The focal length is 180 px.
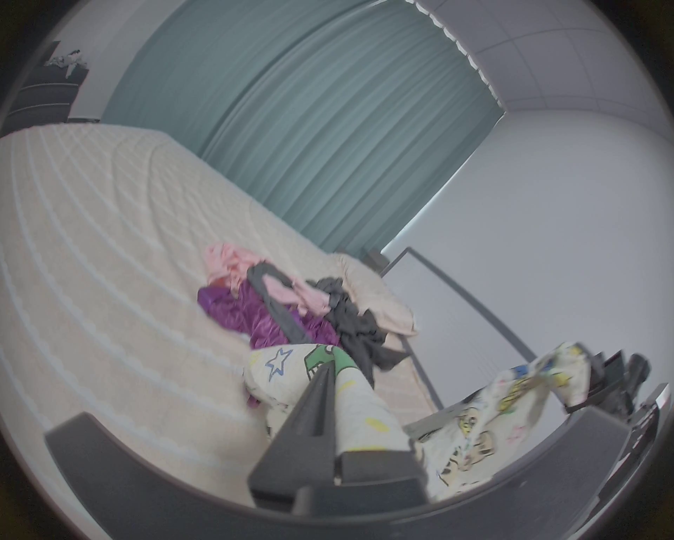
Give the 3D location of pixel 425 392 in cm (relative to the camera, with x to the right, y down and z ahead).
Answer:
(39.2, 54.0, 65.7)

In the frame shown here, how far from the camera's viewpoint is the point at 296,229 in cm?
154.0

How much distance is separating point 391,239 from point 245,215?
4.488 ft

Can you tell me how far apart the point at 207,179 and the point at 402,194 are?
1.50 meters

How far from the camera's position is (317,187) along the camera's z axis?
140.8 centimetres

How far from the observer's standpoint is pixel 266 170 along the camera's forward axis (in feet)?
4.19

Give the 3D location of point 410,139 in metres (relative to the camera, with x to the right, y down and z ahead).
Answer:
(0.638, -1.121, 1.297)

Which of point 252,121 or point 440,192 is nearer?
point 252,121

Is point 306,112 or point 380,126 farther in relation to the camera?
point 380,126

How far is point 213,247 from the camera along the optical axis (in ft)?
1.45

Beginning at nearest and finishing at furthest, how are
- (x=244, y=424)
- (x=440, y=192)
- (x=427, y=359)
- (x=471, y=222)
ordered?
(x=244, y=424)
(x=427, y=359)
(x=471, y=222)
(x=440, y=192)

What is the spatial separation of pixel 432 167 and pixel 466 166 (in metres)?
0.38

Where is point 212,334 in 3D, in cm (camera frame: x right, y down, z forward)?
(-22.5, 11.8, 28.1)

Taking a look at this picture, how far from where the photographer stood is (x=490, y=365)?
56.1cm

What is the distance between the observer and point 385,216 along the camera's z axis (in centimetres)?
162.4

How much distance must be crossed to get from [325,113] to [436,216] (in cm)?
122.9

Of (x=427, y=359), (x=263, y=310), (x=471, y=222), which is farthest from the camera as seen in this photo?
(x=471, y=222)

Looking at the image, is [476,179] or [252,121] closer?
[252,121]

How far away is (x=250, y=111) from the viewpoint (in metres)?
1.03

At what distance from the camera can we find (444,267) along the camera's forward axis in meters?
1.07

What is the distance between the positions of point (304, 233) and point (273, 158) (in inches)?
26.57

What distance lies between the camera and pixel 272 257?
667mm

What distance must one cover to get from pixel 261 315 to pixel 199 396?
19.6cm
